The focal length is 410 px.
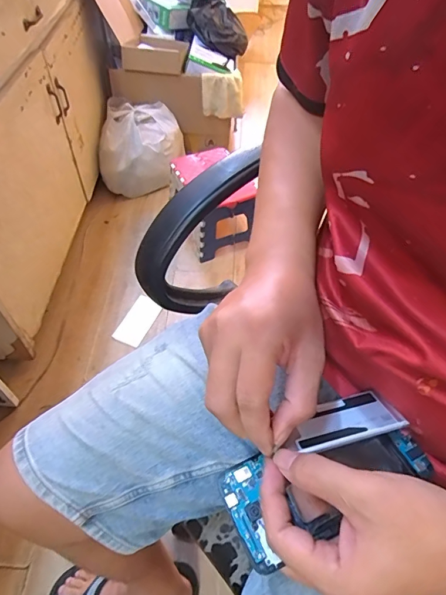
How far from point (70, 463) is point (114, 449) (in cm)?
4.7

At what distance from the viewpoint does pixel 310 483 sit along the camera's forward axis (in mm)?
250

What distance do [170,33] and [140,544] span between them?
173.8 centimetres

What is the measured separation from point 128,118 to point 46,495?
50.90 inches

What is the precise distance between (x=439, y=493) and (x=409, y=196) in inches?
6.92

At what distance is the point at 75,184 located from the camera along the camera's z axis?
4.335 feet

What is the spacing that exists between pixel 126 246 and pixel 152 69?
24.30 inches

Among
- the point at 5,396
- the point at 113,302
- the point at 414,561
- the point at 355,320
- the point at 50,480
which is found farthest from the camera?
the point at 113,302

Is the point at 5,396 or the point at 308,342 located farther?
the point at 5,396

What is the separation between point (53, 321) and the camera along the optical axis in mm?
1170

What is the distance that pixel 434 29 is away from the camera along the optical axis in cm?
19.9

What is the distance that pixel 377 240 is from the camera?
0.30 metres

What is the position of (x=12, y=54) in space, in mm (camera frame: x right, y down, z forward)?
(-468, -538, 902)

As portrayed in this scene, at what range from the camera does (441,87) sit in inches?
8.11

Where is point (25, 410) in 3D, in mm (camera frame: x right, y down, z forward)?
(-489, 280, 1007)

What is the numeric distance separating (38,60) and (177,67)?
1.775 feet

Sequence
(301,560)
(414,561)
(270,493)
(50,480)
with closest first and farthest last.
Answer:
1. (414,561)
2. (301,560)
3. (270,493)
4. (50,480)

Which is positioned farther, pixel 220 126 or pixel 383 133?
pixel 220 126

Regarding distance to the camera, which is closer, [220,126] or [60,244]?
[60,244]

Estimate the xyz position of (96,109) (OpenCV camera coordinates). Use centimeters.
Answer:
(-44.3, -65.9, 142.5)

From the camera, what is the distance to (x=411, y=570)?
22.1cm

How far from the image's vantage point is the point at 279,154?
0.40 meters

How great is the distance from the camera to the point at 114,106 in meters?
1.50
